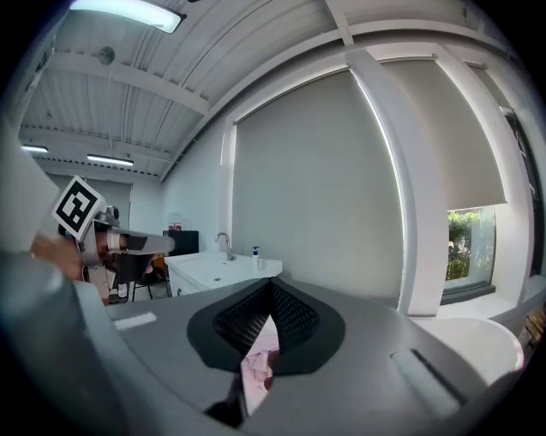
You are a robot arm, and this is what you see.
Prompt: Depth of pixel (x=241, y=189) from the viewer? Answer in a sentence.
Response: Pixel (x=241, y=189) sits about 137.9 cm away.

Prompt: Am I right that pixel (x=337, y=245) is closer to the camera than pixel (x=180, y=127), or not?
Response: Yep

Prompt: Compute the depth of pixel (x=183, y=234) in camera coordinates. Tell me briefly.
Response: 146.0 cm.

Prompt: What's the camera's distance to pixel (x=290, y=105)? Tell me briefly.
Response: Looks like 107.8 cm.

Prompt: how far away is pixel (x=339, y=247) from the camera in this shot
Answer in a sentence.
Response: It's about 81.5 cm away.

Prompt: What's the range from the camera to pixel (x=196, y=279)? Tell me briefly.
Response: Depth: 62.2 cm.

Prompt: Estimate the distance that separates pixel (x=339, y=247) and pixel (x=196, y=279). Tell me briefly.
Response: Around 90.3 cm.

